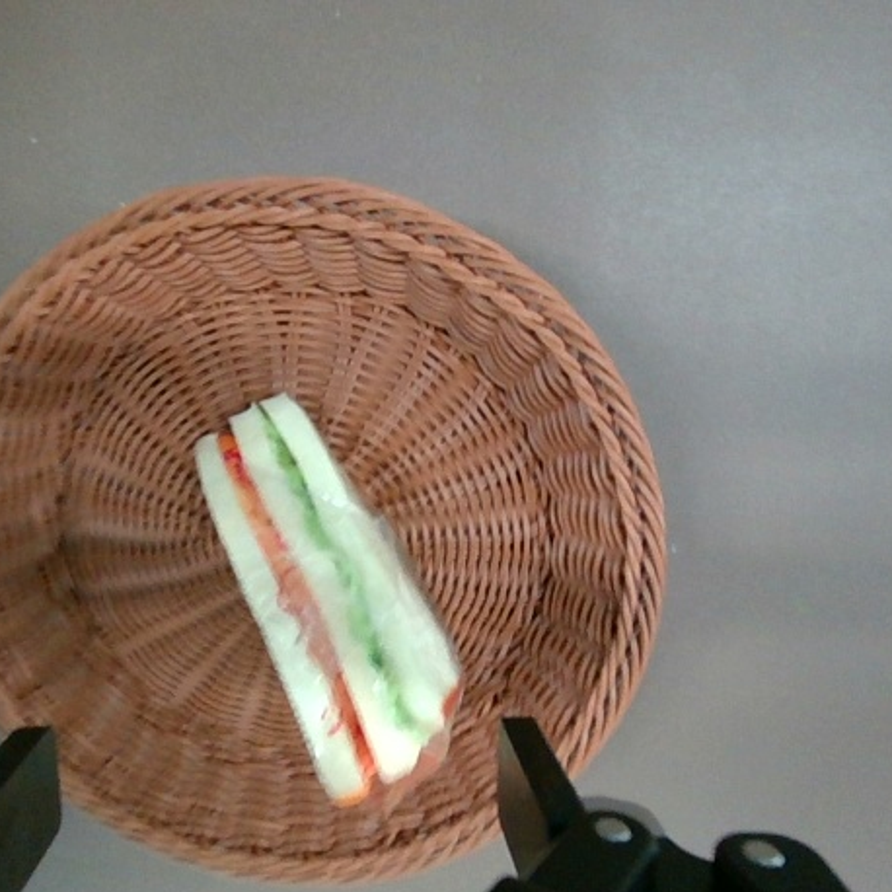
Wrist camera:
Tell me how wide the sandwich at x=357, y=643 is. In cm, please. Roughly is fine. 6 cm.
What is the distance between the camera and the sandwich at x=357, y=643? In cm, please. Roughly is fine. 25 cm.
